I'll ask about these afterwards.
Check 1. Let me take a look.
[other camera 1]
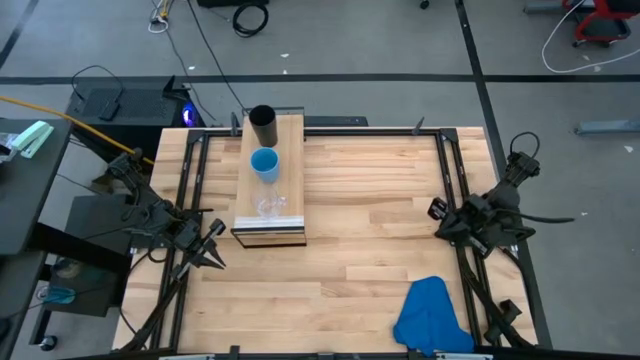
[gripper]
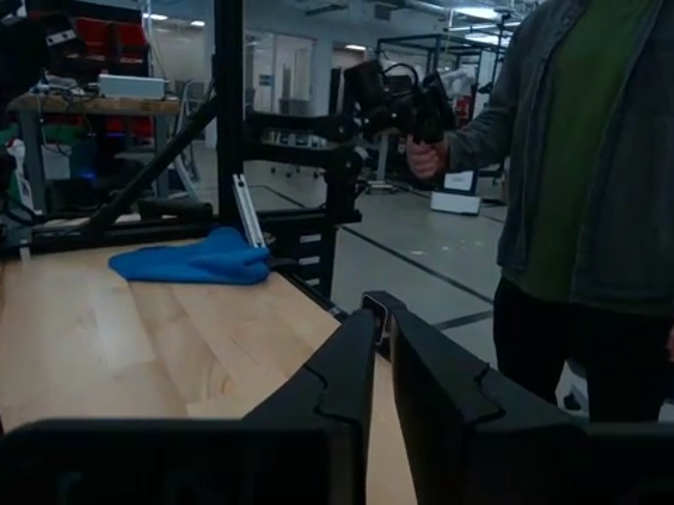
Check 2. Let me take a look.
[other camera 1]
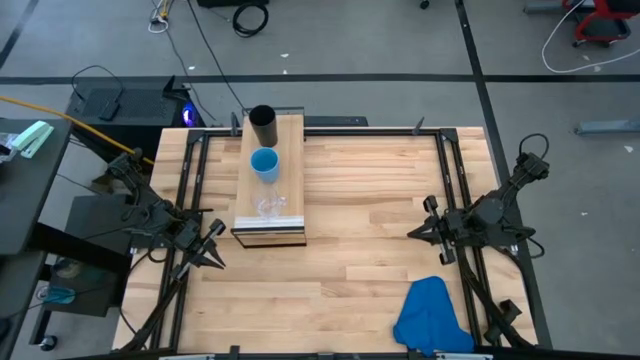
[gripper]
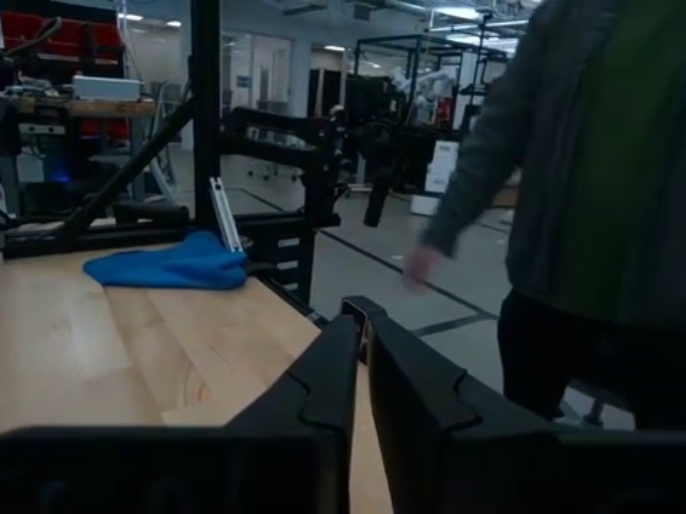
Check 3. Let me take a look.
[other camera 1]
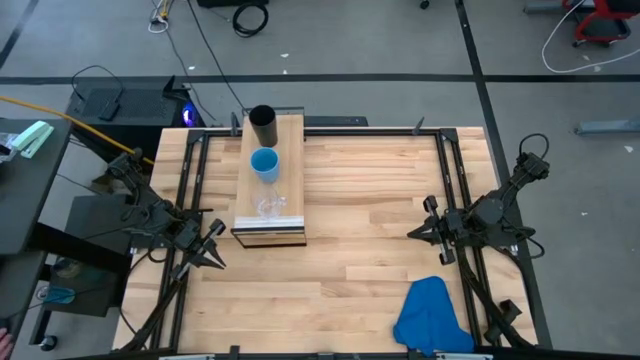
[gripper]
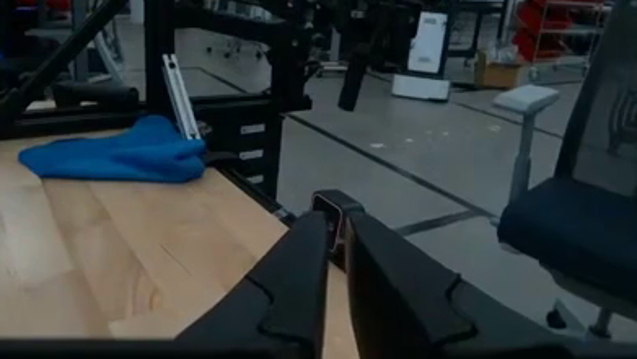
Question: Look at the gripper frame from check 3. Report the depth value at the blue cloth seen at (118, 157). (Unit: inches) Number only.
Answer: 24.6

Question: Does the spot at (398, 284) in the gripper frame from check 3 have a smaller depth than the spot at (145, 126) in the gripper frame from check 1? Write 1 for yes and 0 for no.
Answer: 1

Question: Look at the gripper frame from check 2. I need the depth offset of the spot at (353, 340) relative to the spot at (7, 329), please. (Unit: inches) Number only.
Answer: -14.5

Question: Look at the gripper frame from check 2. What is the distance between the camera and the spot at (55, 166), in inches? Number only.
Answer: 106.7

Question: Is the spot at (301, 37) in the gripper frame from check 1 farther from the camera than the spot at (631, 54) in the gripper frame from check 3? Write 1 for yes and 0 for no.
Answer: 1

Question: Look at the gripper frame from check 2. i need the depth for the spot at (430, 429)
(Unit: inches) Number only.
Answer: 2.6

